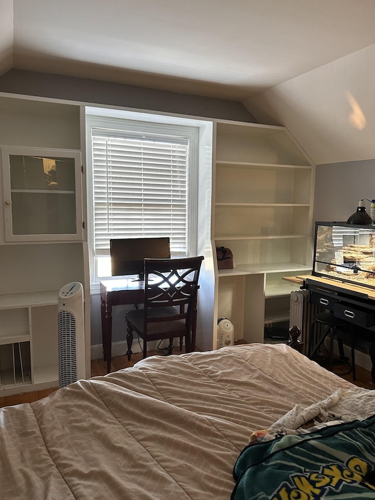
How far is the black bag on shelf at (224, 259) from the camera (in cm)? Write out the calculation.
Endpoints: (223, 246), (223, 269)
Actual span ~ 22.0 cm
Span in the image = 269 - 246 = 23 px
Focal length ~ 380 px
Depth = focal length * actual span / span in the image = 380 * 22.0 / 23 = 363.5 cm
